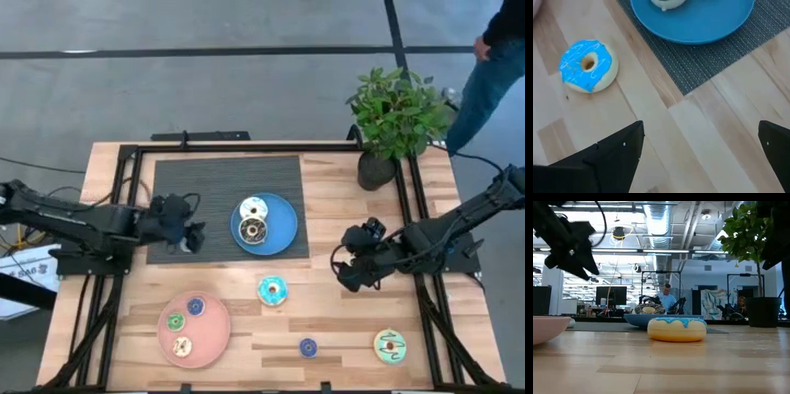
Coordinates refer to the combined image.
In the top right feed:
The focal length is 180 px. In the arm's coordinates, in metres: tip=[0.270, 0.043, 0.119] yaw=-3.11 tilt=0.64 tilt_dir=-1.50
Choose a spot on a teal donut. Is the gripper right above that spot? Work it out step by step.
Teal donut: at (588, 65)
Spot straight below the gripper: (695, 138)
Gap right in the picture: about -0.159 m
Gap up in the picture: about 0.103 m
Picture right, in the arm's axes = (cos(yaw), sin(yaw)) = (cos(-3.11), sin(-3.11)) = (-1.000, -0.032)
Picture up, in the arm's axes = (-sin(yaw), cos(yaw)) = (0.032, -1.000)
Move = gap right * picture right + gap up * picture up = -0.159 * (-1.000, -0.032) + 0.103 * (0.032, -1.000) = (0.162, -0.098) m
New position = tip + move = (0.270, 0.043) + (0.162, -0.098) = (0.432, -0.055) m
Length of the move = sqrt(0.162^2 + (-0.098)^2) = 0.189 m
Lined up (within 0.02 m)? 0.189 >= 0.02, so no
